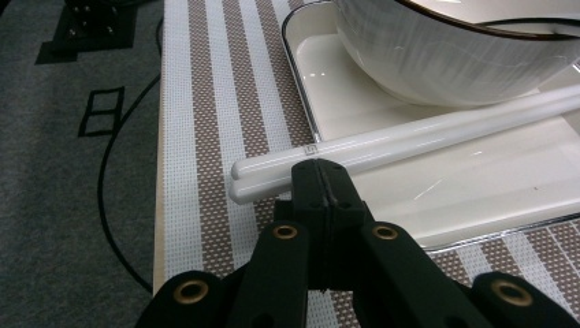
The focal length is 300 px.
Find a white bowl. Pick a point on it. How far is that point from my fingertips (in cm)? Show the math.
Where the fingertips would meet: pixel (315, 183), depth ≈ 11.4 cm
White bowl: pixel (442, 60), depth ≈ 10.4 cm
Forward = object depth − fingertip depth = 10.4 − 11.4 = -1.0 cm
Right of the fingertips ≈ 4.4 cm
Down from the fingertips ≈ -4.4 cm
Total distance = √(forward² + right² + down²) = √((-1.0)² + 4.4² + (-4.4)²) = 6.3 cm
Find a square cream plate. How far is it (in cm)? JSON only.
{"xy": [490, 187], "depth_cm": 13.8}
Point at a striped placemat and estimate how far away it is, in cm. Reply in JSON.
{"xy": [234, 119], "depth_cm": 15.2}
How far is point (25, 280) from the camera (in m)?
0.703
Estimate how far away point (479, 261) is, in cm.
12.2
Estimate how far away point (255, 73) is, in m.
0.170
